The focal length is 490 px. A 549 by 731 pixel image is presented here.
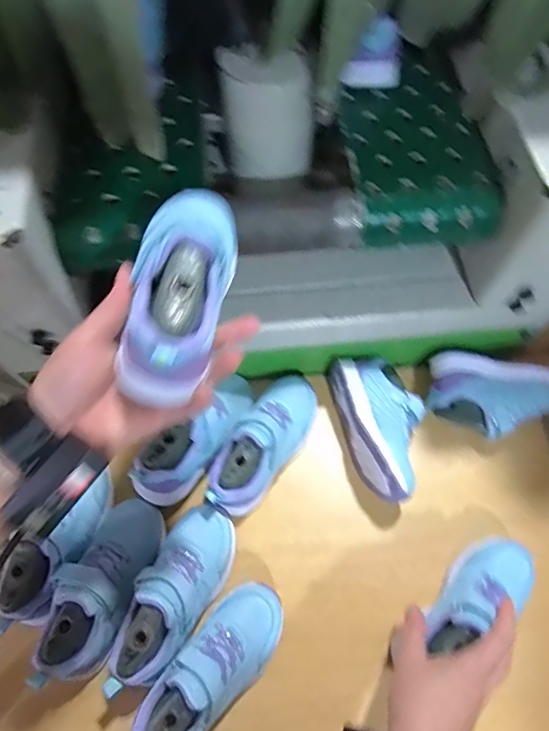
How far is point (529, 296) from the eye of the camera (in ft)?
1.686

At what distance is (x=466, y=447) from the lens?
0.607 m

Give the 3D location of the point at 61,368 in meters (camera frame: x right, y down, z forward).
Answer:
(-0.144, 0.002, 0.331)

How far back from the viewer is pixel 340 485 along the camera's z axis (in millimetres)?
595

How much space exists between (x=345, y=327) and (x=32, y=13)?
394mm

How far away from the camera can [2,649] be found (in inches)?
19.99

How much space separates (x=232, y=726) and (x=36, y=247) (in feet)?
1.616

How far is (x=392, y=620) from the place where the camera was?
1.726 feet

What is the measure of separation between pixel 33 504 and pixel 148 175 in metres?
0.323

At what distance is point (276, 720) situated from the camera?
0.491m

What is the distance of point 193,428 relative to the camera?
1.703 feet

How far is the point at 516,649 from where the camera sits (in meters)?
0.531

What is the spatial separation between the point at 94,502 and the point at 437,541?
15.25 inches

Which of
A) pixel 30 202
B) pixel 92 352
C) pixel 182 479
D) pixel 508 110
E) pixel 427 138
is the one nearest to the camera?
pixel 92 352

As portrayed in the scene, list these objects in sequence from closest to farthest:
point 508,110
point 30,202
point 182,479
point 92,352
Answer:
1. point 92,352
2. point 30,202
3. point 508,110
4. point 182,479

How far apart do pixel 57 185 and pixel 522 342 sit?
556 millimetres

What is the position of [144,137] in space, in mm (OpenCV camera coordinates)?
(-121, -211, 453)

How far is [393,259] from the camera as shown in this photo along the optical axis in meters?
0.576

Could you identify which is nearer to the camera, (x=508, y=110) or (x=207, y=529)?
(x=508, y=110)

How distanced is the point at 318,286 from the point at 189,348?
0.961 ft

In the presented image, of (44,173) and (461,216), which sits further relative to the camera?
(461,216)

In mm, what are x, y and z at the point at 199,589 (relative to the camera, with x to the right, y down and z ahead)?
(-76, 227, 497)

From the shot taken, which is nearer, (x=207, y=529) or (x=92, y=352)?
(x=92, y=352)
